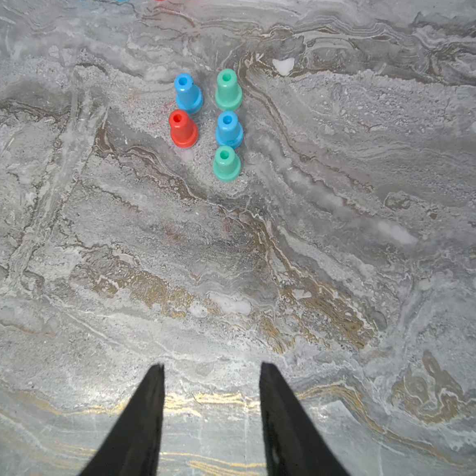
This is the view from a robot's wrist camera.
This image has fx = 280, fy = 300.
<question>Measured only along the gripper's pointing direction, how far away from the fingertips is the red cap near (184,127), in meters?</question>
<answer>The gripper's remaining advance to be level with the red cap near (184,127) is 0.190 meters.</answer>
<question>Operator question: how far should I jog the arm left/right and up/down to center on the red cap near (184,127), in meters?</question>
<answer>The in-plane displacement between the gripper axis and the red cap near (184,127) amounts to 0.029 meters to the left and 0.050 meters up.</answer>
